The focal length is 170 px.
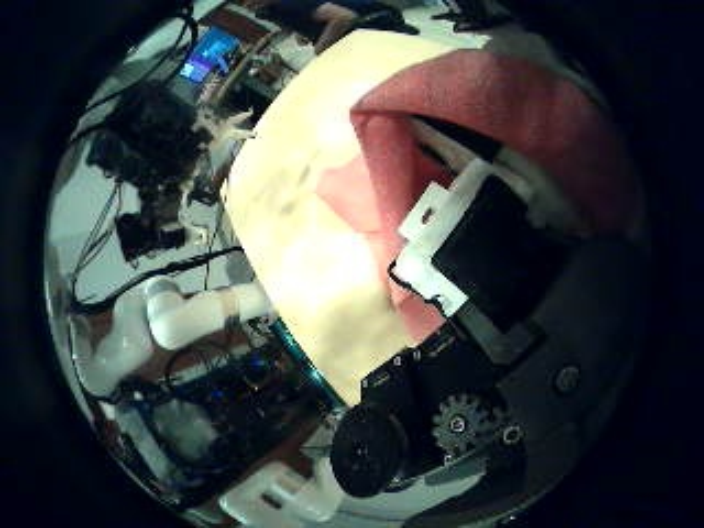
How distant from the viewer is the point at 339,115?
267 millimetres

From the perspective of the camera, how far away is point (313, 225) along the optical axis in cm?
31.0

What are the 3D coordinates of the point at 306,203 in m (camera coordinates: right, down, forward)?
(-0.078, -0.111, 0.315)

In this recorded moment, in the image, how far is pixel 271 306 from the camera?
419 mm

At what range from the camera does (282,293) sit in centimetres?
36.5

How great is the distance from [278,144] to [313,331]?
0.456 meters

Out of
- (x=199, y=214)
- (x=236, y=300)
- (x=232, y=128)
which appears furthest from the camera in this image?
(x=199, y=214)

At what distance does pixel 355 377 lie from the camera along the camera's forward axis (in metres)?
0.296

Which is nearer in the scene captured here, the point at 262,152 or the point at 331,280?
the point at 331,280

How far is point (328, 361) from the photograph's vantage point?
1.057 ft

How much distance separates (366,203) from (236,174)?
1.577 ft

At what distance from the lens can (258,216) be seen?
0.389 metres

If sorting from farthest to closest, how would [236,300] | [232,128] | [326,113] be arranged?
[236,300], [326,113], [232,128]

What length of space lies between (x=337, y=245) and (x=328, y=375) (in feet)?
0.950

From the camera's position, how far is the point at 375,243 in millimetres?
241

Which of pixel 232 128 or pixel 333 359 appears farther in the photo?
pixel 333 359

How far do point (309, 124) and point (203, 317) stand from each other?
0.472 metres

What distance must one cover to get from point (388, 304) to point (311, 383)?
392 mm

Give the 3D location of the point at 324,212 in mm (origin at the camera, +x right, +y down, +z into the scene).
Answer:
(-40, -87, 297)

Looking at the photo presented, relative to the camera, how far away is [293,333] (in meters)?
0.362

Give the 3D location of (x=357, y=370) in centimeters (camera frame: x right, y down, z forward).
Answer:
(2.2, 22.2, 29.2)

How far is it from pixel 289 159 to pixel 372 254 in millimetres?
291

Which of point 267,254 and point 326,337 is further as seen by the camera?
point 267,254
